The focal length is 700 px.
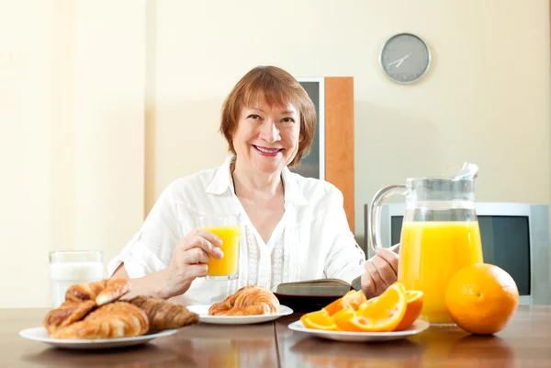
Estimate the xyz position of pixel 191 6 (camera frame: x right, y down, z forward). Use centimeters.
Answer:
(-49, -103, 405)

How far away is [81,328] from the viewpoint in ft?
2.93

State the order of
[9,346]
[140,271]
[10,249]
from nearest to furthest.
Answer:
[9,346] → [140,271] → [10,249]

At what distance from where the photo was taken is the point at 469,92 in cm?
406

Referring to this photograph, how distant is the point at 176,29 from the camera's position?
403 centimetres

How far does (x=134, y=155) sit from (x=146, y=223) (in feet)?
6.15

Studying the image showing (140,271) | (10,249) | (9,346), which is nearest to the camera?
(9,346)

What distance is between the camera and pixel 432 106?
4039 mm

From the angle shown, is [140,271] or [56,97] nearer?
[140,271]

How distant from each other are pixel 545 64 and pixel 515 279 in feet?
4.70

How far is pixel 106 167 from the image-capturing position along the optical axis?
154 inches

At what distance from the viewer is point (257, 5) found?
4066mm

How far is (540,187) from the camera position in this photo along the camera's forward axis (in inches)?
160

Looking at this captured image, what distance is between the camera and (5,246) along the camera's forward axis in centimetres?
388

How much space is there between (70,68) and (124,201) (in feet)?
2.70

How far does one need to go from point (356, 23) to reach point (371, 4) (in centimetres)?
14

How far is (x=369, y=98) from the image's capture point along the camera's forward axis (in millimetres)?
4012

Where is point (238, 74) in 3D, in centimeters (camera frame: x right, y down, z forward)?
(-21, -63, 402)

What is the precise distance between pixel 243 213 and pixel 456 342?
1226mm

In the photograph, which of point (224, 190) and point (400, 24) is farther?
point (400, 24)

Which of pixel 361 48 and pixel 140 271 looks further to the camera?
pixel 361 48

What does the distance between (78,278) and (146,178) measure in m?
2.86

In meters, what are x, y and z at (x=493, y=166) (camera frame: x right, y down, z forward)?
(1.27, -0.10, 4.05)
